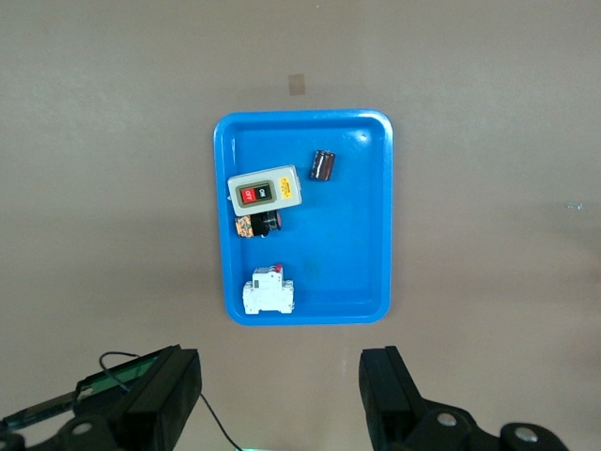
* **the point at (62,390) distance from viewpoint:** 0.64 meters.
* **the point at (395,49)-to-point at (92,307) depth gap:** 0.08 meters.
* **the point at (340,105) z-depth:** 0.55 meters.
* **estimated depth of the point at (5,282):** 0.61 meters.
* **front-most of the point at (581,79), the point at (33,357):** The point at (581,79).
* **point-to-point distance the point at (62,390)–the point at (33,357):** 0.08 meters.
